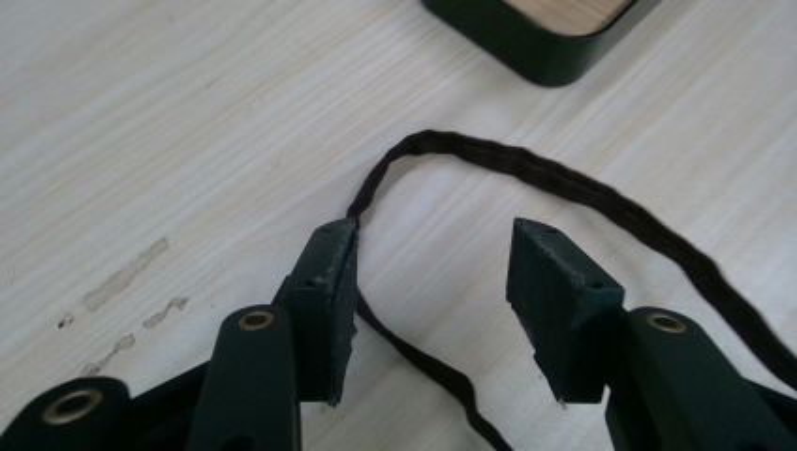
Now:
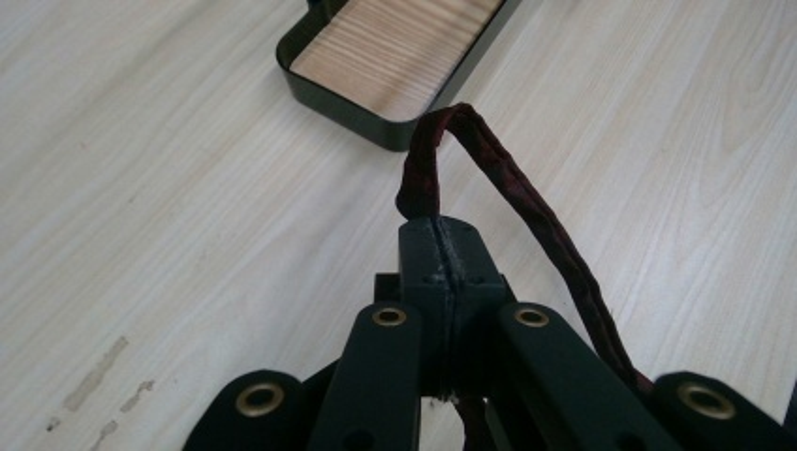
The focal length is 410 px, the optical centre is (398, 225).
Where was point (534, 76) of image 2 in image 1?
[744, 24]
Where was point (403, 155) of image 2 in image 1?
[547, 92]
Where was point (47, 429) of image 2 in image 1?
[59, 324]
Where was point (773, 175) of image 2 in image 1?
out of view
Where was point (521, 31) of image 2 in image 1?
out of view
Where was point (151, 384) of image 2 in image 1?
[184, 302]
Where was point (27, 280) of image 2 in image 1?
[78, 152]
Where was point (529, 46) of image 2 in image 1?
out of view
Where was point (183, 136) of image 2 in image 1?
[282, 25]
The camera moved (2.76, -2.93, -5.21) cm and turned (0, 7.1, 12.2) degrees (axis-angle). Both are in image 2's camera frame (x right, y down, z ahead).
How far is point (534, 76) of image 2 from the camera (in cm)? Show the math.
Same point in image 1: (744, 24)
Lens distortion: small
Corrected for the turn = (744, 24) rotated by (0, -7.1, -12.2) degrees = (621, -17)
Parallax in y = -17 − 76 = -93 px
Pixels from centre = -17 − 225 = -242 px
Depth = (focal length × move down − pixels from centre × move ahead) / parallax = (410 × (-2.93) − (-242) × (-5.21)) / (-93) = (-1201.3 − 1260.82) / (-93) = -2462.12 / (-93) = 26.5 cm
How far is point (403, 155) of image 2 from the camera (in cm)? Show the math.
Same point in image 1: (547, 92)
Lens distortion: small
Corrected for the turn = (547, 92) rotated by (0, -7.1, -12.2) degrees = (462, 74)
Parallax in y = 74 − 155 = -81 px
Pixels from centre = 74 − 225 = -151 px
Depth = (focal length × move down − pixels from centre × move ahead) / parallax = (410 × (-2.93) − (-151) × (-5.21)) / (-81) = (-1201.3 − 786.71) / (-81) = -1988.01 / (-81) = 24.5 cm
